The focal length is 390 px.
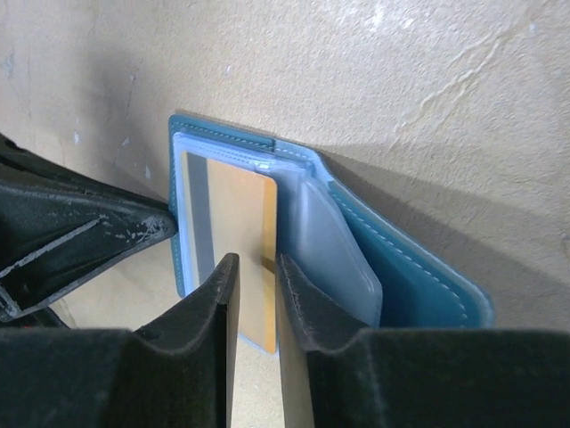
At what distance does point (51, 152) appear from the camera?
262mm

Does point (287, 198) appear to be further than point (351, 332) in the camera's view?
Yes

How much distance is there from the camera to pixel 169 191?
7.26 inches

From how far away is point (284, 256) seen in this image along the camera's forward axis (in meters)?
0.14

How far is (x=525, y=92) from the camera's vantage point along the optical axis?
0.321 feet

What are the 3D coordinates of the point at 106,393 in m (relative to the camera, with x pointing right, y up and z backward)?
(-0.015, -0.015, -0.031)

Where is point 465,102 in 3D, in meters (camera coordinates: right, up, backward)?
(0.048, 0.030, -0.106)

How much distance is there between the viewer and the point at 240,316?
174 mm

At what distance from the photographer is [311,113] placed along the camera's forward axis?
0.440 ft

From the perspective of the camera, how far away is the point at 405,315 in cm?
12.4

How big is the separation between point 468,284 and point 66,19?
8.90 inches

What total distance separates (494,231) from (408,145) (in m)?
0.03

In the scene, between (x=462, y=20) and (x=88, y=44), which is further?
(x=88, y=44)

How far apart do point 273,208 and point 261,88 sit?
44mm

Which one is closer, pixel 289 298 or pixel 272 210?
pixel 289 298

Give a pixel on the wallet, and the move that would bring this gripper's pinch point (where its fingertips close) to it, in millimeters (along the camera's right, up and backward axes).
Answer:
(410, 267), offset (49, 1, 30)

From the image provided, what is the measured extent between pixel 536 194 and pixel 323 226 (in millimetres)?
60

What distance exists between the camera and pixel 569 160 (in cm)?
9.8
